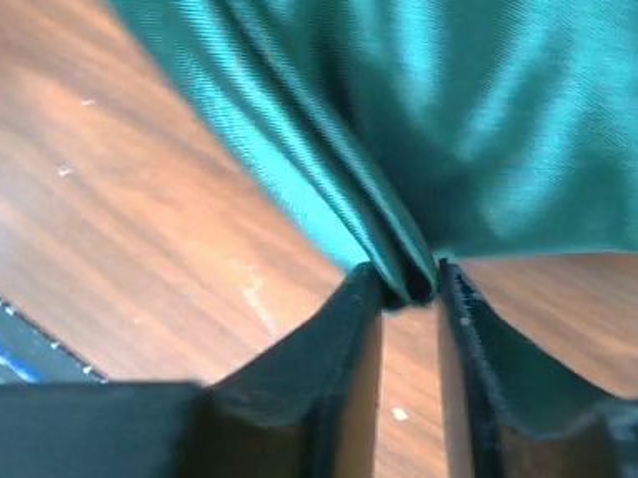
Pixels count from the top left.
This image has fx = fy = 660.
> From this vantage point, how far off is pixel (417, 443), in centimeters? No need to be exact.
Its depth is about 24cm.
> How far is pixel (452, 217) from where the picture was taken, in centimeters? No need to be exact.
It's roughly 15cm from the lens.
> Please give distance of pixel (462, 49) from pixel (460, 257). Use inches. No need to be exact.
2in
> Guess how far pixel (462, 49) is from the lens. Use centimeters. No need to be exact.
13cm or so.
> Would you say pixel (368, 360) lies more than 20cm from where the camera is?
no
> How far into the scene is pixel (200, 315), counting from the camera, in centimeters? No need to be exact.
Close to 27cm.
